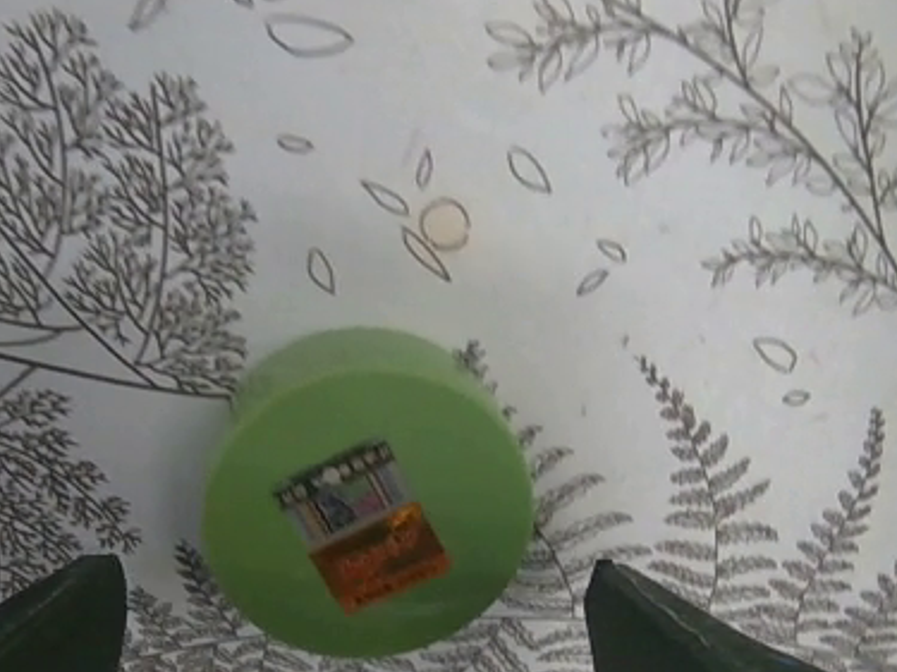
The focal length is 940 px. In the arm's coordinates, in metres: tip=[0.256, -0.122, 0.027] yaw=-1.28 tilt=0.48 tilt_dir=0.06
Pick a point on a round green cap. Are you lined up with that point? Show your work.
Round green cap: pixel (369, 486)
Where the gripper would land: (355, 585)
Offset right in the image ≈ 0.001 m
Offset up in the image ≈ 0.021 m
Image right, in the arm's axes = (cos(yaw), sin(yaw)) = (cos(-1.28), sin(-1.28)) = (0.287, -0.958)
Image up, in the arm's axes = (-sin(yaw), cos(yaw)) = (0.958, 0.287)
Move = offset right * image right + offset up * image up = 0.001 * (0.287, -0.958) + 0.021 * (0.958, 0.287) = (0.020, 0.005) m
New position = tip + move = (0.256, -0.122) + (0.020, 0.005) = (0.276, -0.117) m
Length of the move = sqrt(0.020^2 + 0.005^2) = 0.021 m
Lined up (within 0.02 m)? 0.021 >= 0.02, so no
